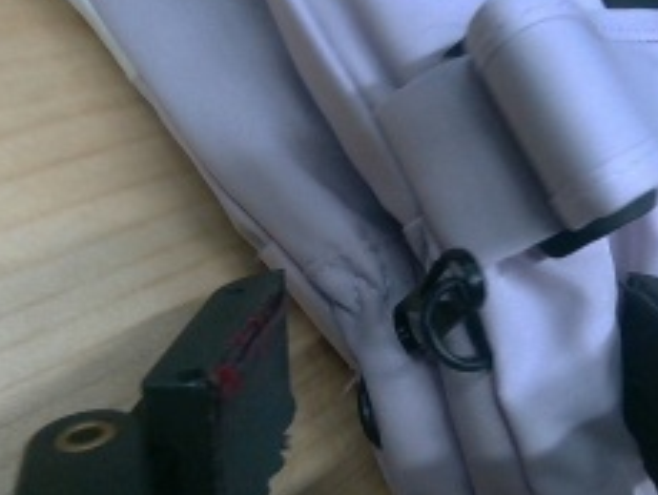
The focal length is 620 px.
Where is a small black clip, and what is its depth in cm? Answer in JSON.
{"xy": [442, 304], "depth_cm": 8.5}
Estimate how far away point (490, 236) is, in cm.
8.4
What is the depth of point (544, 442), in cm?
8.7
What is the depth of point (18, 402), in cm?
9.6
